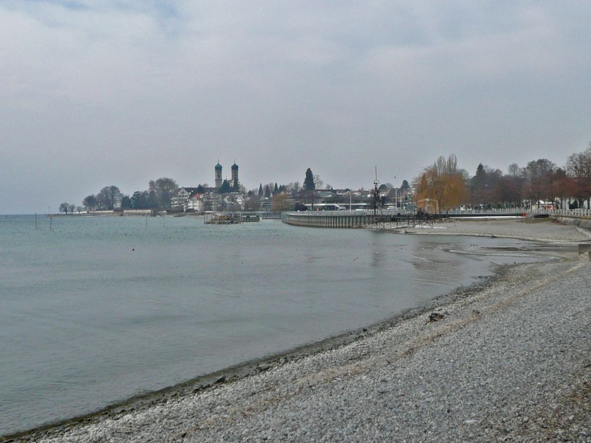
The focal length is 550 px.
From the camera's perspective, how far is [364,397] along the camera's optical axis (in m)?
8.26

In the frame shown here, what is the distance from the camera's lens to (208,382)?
1094cm

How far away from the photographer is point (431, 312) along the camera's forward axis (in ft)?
55.7

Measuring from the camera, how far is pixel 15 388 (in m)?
11.0

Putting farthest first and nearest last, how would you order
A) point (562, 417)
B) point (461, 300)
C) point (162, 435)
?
point (461, 300)
point (162, 435)
point (562, 417)

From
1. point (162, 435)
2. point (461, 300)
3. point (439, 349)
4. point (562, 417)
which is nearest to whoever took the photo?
point (562, 417)

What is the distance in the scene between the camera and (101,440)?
798 centimetres

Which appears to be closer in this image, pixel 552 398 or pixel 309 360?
pixel 552 398

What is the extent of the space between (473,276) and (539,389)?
1929cm

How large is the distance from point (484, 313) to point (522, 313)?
3.61 feet

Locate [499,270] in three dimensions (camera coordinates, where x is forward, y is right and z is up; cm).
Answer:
(2809, 1049, -250)

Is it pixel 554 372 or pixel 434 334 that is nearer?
pixel 554 372

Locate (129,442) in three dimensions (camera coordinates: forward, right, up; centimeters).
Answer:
(767, -233, -310)

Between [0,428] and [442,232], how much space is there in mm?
60345

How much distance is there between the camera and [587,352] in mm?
9375

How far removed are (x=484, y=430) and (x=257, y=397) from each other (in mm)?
3929

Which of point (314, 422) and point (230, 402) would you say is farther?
point (230, 402)

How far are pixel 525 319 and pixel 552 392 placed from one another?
609cm

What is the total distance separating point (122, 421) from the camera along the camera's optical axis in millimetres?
8789

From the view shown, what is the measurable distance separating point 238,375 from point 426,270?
65.0 feet

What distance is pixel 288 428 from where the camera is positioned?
7.27 meters

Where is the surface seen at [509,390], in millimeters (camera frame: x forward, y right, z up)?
(7789, 3052, -2412)

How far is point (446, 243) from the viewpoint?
4888 centimetres
